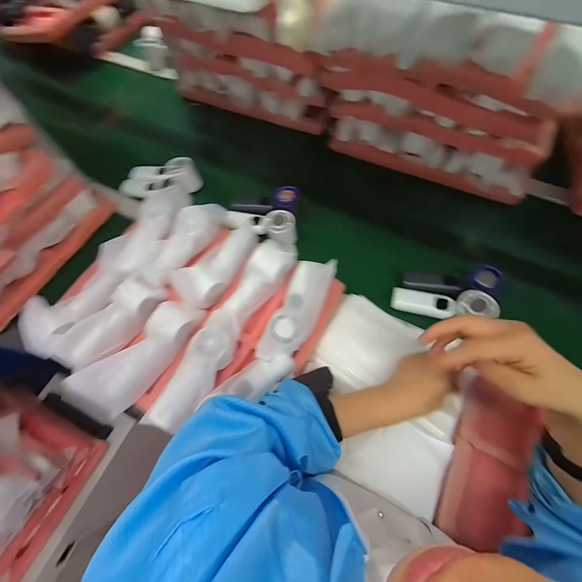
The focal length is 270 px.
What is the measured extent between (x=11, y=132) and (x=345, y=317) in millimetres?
606

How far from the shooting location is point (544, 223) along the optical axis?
0.605 m

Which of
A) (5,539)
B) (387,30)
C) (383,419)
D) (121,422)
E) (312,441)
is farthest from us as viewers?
(121,422)

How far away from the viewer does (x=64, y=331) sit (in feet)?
1.342

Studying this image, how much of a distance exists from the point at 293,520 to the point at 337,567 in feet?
0.188

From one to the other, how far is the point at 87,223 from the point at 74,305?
25.8 centimetres

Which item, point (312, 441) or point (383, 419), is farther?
point (383, 419)

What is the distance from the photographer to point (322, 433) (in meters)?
0.324

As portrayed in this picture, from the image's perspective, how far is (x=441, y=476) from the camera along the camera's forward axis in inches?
14.90

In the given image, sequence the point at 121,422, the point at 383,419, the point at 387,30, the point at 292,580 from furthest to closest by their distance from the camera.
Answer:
the point at 121,422, the point at 387,30, the point at 383,419, the point at 292,580

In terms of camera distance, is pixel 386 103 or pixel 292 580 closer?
pixel 292 580

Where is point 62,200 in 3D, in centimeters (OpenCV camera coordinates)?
(-45.5, -17.9, 54.5)

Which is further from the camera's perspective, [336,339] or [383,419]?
[336,339]

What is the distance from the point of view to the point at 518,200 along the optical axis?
59.1 cm

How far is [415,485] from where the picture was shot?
0.380 m

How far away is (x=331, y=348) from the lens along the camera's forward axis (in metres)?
0.455

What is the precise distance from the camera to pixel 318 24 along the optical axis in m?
0.477

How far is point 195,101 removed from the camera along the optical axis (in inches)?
30.57

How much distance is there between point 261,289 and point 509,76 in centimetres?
49.6

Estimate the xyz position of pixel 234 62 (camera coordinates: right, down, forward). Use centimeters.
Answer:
(-13.5, -54.6, 65.3)

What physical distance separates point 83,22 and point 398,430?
1.363 metres

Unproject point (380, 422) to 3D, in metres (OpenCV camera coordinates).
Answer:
(0.122, 0.179, 0.371)

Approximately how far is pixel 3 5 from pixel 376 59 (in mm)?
1205
